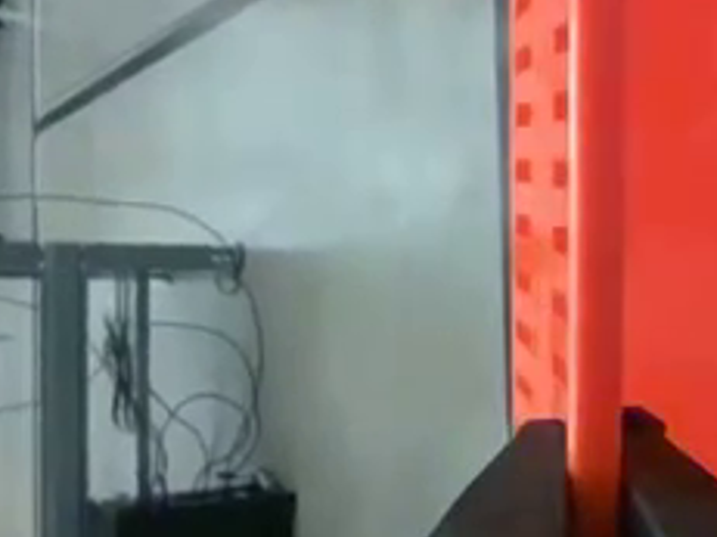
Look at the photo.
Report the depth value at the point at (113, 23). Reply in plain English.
3.74 meters or so.

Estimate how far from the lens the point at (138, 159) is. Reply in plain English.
It's 3.57 meters away.

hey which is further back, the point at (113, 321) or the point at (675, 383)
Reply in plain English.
Farther: the point at (113, 321)

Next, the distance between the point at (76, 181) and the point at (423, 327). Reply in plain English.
Looks like 2.48 meters.

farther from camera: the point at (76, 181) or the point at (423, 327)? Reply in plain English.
It would be the point at (76, 181).

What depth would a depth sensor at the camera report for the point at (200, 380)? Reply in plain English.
It's roughly 3.01 meters from the lens.

